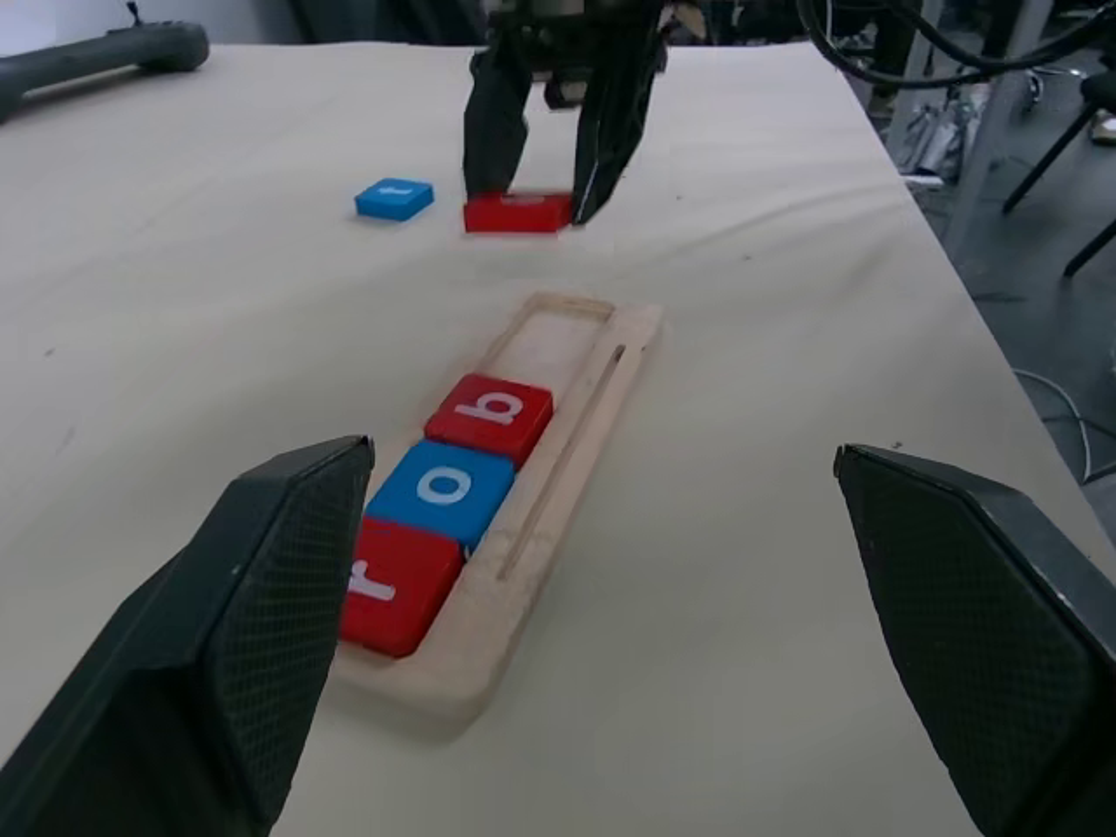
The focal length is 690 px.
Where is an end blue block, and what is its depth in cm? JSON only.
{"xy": [393, 199], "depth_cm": 36.3}
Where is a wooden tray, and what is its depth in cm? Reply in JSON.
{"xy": [576, 347], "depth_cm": 25.9}
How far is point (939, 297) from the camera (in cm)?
29.0
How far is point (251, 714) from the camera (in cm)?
6.7
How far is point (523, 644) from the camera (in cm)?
16.1
